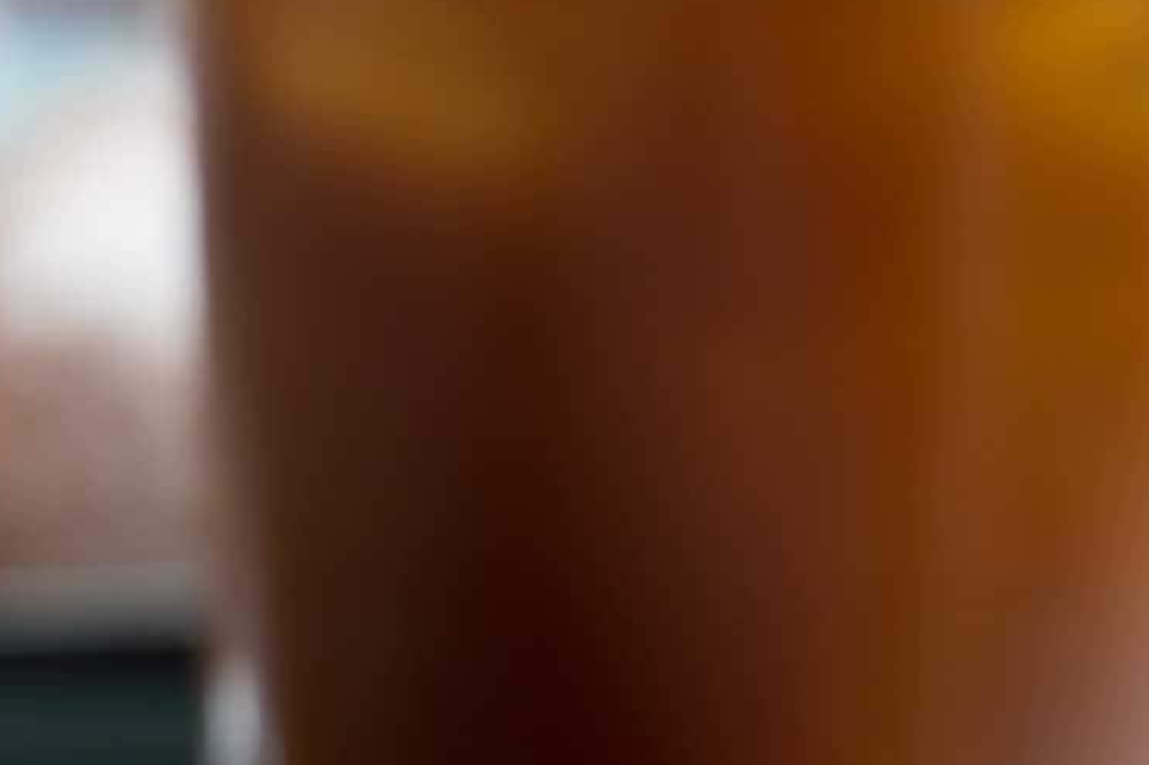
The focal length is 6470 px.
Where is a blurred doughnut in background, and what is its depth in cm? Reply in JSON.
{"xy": [66, 344], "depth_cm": 56.4}
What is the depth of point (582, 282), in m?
0.396
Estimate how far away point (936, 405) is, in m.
0.394
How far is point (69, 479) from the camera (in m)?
0.570
